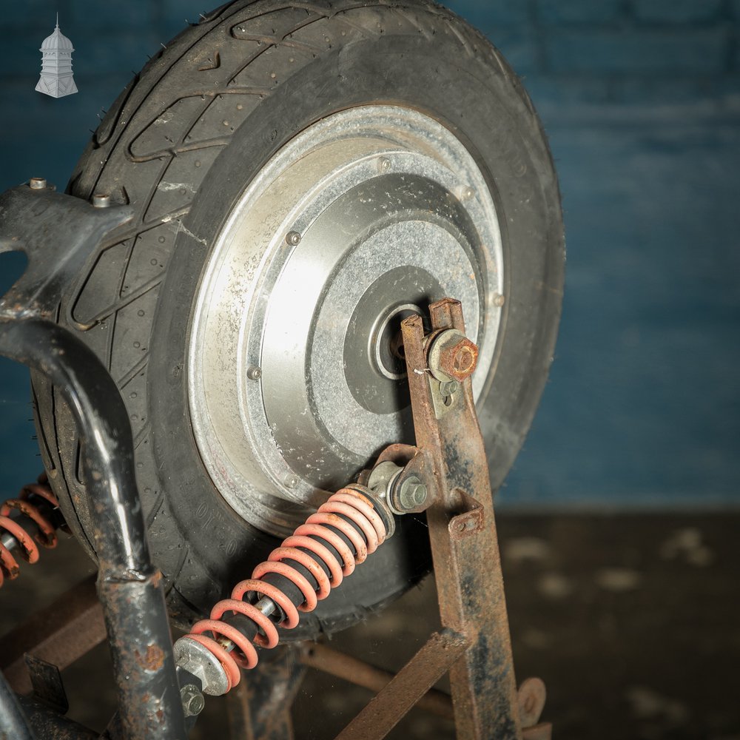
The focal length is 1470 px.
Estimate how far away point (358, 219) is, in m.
0.95
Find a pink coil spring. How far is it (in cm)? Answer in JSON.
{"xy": [276, 565], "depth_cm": 89.1}
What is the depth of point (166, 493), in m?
0.91
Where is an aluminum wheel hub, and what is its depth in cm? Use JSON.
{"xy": [333, 303], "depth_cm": 94.0}
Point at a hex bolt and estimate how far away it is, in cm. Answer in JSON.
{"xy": [452, 356], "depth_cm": 93.5}
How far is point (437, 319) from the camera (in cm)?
96.1
